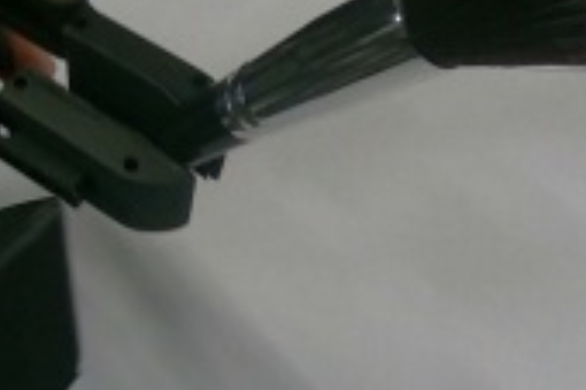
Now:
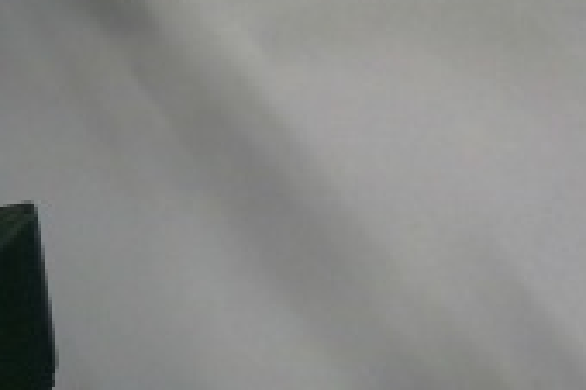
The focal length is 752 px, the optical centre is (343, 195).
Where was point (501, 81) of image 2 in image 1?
[487, 263]
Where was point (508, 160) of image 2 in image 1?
[502, 327]
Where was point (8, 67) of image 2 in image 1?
[115, 325]
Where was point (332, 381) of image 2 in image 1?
out of view
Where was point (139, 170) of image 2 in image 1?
[220, 389]
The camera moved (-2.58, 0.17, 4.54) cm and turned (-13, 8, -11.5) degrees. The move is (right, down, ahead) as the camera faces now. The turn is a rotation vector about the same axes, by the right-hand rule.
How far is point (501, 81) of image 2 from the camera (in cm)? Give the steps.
Same point in image 1: (487, 263)
Lens distortion: small
Corrected for the turn = (487, 263) rotated by (13, -8, 11.5) degrees = (382, 109)
Parallax in x = 382 - 501 = -119 px
Pixels from centre = 382 - 343 = 39 px
Depth = (focal length * move right - pixels from centre * move ahead) / parallax = (752 * (-2.58) - 39 * 4.54) / (-119) = (-1940.16 - 177.06) / (-119) = -2117.22 / (-119) = 17.8 cm
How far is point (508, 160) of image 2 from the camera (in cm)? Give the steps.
Same point in image 1: (502, 327)
Lens distortion: small
Corrected for the turn = (502, 327) rotated by (13, -8, 11.5) degrees = (382, 173)
Parallax in x = 382 - 508 = -126 px
Pixels from centre = 382 - 343 = 39 px
Depth = (focal length * move right - pixels from centre * move ahead) / parallax = (752 * (-2.58) - 39 * 4.54) / (-126) = (-1940.16 - 177.06) / (-126) = -2117.22 / (-126) = 16.8 cm
